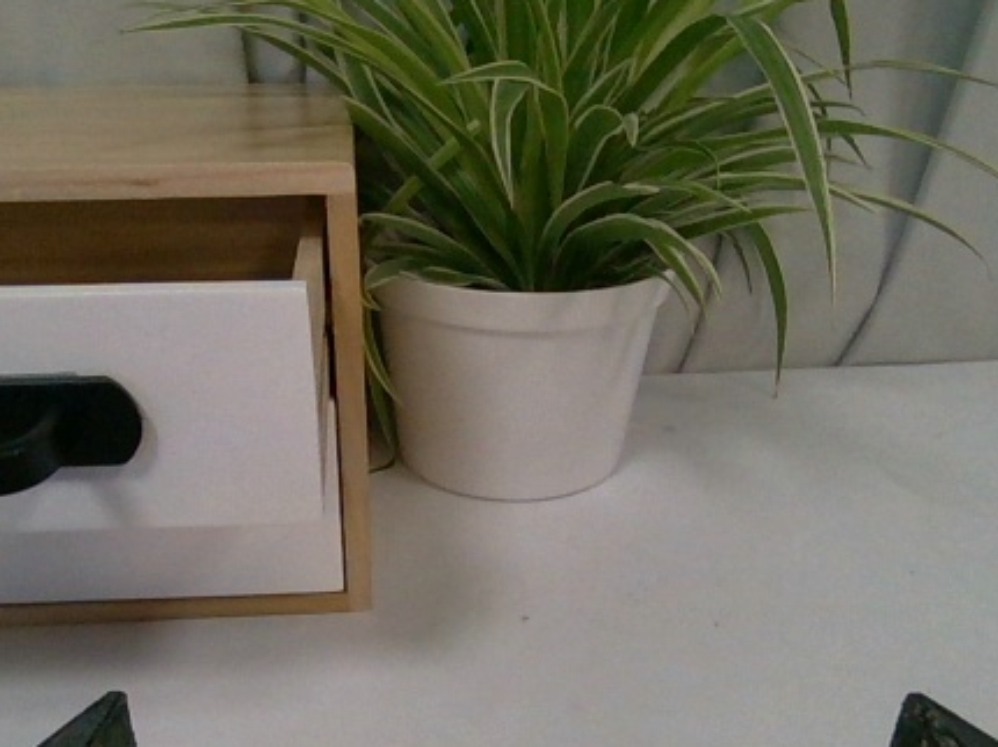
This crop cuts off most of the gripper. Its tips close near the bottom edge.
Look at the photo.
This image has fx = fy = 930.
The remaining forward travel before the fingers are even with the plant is 38.9 cm.
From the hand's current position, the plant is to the right.
